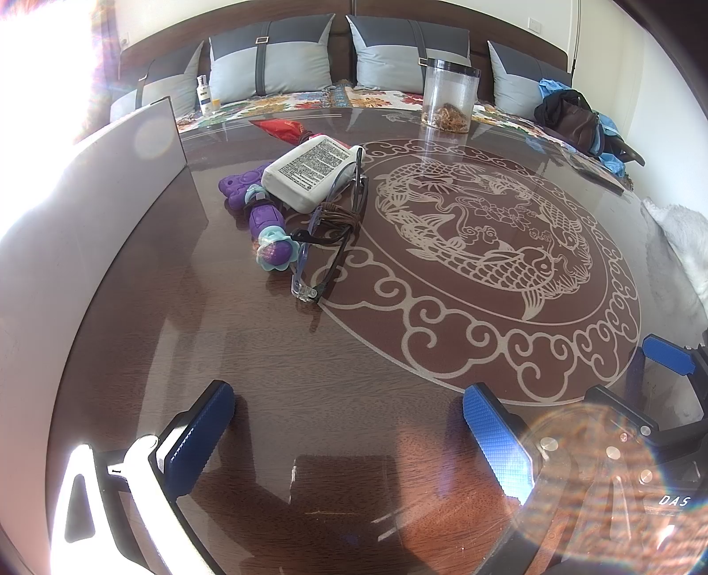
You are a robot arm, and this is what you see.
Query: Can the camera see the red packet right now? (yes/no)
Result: yes
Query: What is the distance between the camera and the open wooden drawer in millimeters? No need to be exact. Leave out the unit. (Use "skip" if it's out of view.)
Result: skip
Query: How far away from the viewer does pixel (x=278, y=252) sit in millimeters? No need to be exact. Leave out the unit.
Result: 143
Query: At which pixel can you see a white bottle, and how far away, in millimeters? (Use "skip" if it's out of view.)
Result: (x=310, y=171), 186 mm
